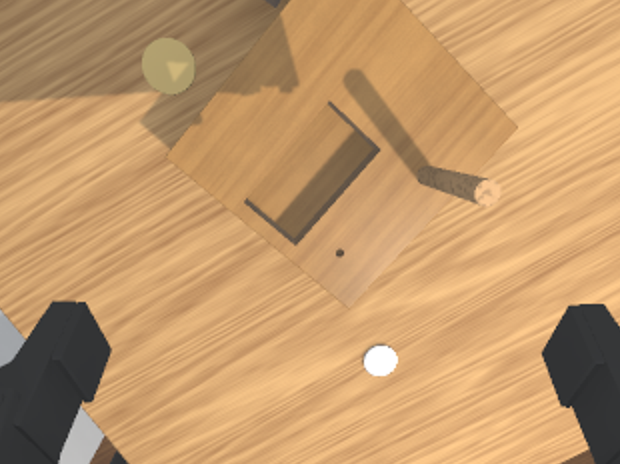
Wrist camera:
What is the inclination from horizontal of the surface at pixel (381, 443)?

0°

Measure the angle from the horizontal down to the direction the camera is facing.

78°

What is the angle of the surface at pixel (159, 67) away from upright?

90°

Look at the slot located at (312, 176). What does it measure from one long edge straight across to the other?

3.2cm

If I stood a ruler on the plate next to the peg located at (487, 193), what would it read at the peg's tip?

6.7cm

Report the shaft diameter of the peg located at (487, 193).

0.9cm

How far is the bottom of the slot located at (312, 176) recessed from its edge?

1.7cm

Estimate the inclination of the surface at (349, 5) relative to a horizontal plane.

0°

